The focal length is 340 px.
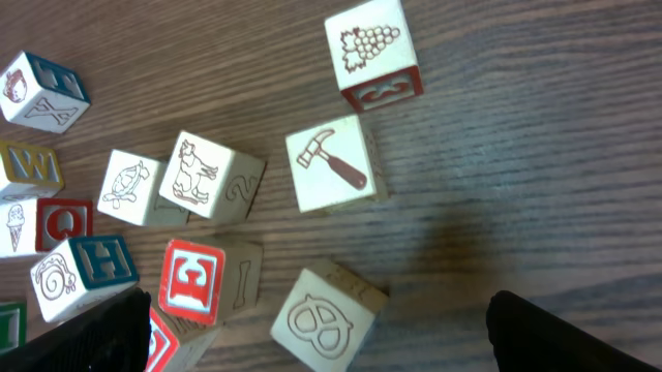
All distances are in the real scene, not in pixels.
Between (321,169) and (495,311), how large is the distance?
7.1 centimetres

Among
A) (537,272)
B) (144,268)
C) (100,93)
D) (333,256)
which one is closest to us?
(537,272)

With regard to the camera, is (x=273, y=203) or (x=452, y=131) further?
(x=273, y=203)

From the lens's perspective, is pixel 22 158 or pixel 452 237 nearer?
pixel 452 237

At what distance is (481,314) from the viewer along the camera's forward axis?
0.13 metres

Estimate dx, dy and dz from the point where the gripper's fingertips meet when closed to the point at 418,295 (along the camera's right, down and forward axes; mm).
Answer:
(37, 10, 41)

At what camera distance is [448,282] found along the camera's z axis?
13.3 cm

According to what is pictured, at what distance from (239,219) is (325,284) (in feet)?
0.20

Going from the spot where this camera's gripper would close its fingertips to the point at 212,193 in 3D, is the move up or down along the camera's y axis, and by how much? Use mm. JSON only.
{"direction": "up", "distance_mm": 31}

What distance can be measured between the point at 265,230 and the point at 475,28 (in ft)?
0.42

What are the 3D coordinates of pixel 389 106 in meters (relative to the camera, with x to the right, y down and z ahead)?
(0.027, -0.034, 0.148)

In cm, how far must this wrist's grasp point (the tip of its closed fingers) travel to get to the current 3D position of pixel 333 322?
2.5

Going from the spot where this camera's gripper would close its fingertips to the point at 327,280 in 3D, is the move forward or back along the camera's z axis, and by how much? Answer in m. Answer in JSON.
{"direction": "forward", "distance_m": 0.026}

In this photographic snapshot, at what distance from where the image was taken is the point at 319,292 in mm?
118

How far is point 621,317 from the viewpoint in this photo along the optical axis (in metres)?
0.11

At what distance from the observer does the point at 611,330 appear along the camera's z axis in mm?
114

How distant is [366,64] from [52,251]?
0.614ft

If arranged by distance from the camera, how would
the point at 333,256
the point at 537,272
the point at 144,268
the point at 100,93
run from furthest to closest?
the point at 100,93 > the point at 144,268 > the point at 333,256 > the point at 537,272

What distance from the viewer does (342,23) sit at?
0.13 metres

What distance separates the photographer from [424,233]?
13.8 cm

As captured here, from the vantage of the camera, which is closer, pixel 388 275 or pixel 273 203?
pixel 388 275

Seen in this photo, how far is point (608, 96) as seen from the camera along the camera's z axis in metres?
0.12

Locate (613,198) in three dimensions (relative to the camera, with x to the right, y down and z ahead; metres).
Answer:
(0.102, 0.005, 0.118)

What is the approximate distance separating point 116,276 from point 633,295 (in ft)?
0.73

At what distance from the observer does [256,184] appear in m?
0.16

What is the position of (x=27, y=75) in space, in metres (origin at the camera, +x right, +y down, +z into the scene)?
(-0.170, -0.061, 0.188)

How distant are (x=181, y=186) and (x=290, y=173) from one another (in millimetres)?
48
